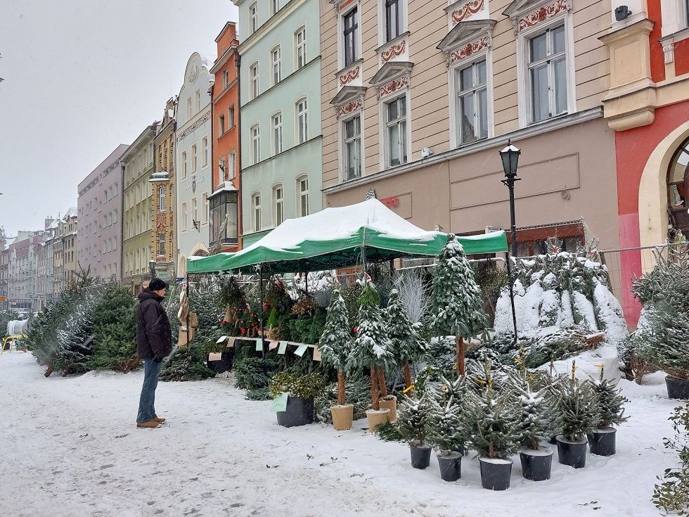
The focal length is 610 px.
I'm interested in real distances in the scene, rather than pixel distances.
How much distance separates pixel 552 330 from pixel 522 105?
258 inches

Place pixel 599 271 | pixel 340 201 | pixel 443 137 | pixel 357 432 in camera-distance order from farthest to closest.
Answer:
pixel 340 201 > pixel 443 137 > pixel 599 271 > pixel 357 432

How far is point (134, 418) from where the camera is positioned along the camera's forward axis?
8.34m

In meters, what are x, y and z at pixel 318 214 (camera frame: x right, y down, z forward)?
(-0.47, -0.77, 10.80)

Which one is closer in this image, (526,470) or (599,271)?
(526,470)

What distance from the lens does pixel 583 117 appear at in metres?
12.2

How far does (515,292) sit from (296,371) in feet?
13.2

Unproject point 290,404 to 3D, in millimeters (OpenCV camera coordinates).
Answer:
(-643, 1741, 7309)

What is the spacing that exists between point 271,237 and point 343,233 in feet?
9.38

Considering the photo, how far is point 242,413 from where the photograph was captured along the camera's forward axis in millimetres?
8312

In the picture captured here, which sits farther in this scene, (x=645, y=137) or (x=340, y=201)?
(x=340, y=201)

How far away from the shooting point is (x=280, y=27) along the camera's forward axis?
2502 centimetres

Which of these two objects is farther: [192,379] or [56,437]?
[192,379]

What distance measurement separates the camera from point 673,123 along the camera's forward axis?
10.9 m

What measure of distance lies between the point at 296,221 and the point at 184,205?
2693 centimetres

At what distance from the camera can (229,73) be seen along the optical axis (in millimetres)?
30406

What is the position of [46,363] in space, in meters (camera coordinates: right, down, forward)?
(-7.13, 2.51, 14.63)

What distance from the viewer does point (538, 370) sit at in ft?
22.0

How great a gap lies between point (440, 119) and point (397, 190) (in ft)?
8.38

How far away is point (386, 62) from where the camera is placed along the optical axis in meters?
17.9

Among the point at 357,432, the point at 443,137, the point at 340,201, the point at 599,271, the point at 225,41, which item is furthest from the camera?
the point at 225,41

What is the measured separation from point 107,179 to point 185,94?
23.9m

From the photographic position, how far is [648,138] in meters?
11.2
